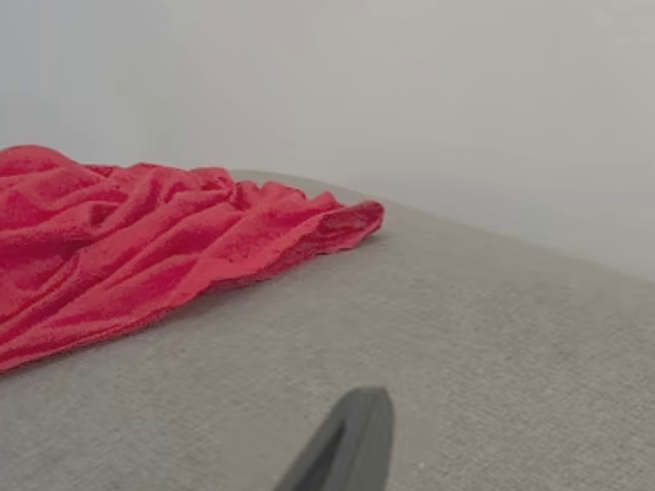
**Ranking the spot at pixel (88, 31) and the spot at pixel (532, 410) by distance from the camera, which comes out farther?
(A) the spot at pixel (532, 410)
(B) the spot at pixel (88, 31)**
(B)

**Ranking the spot at pixel (218, 85) and the spot at pixel (478, 368) by distance from the camera, which comes out farther?
(A) the spot at pixel (478, 368)
(B) the spot at pixel (218, 85)**
(B)

**Ranking the spot at pixel (210, 451) and the spot at pixel (119, 108) by distance from the camera, which comes out farther?
(A) the spot at pixel (119, 108)
(B) the spot at pixel (210, 451)**
(A)

**Work out how far the spot at pixel (223, 108) is from the camera's viewpoint.
(A) 2908 millimeters
(B) 884 millimeters
(C) 1603 millimeters**
(B)

**Estimate the distance that separates the spot at pixel (218, 85) and the spot at pixel (210, 451).
(A) 332 millimeters
(B) 587 millimeters**
(B)

**How long would a straight line from the spot at pixel (88, 31) to the spot at pixel (119, 108) be?
(A) 42 millimeters
(B) 90 millimeters
(C) 9 millimeters
(D) 19 millimeters**
(B)

**How far is the spot at pixel (532, 410) located from the spot at pixel (223, 108)?
(A) 221 millimeters
(B) 620 millimeters
(C) 370 millimeters
(D) 132 millimeters**
(B)

